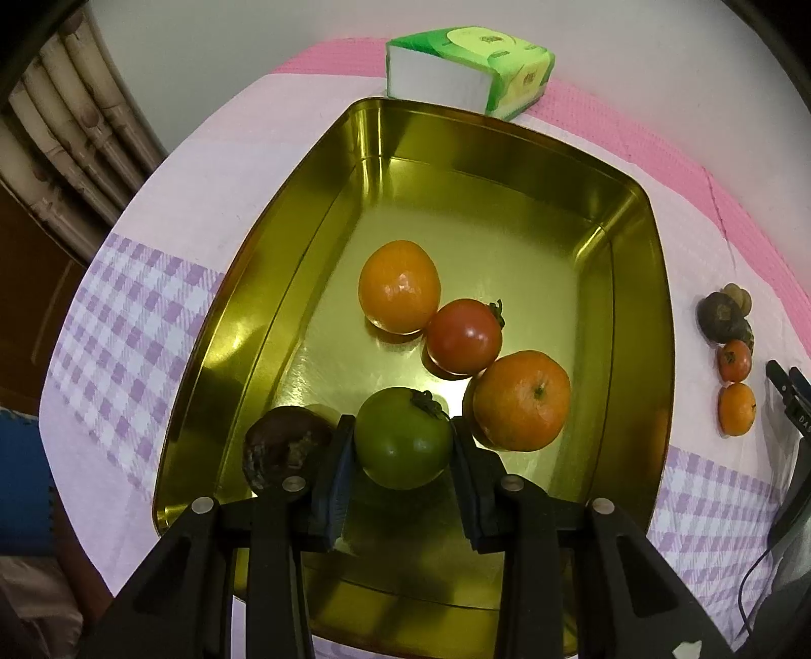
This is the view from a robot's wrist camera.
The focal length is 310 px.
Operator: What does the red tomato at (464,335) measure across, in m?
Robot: 0.032
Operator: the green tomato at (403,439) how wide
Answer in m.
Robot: 0.034
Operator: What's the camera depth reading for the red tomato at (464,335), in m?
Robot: 0.119
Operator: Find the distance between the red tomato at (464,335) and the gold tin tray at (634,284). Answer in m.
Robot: 0.107
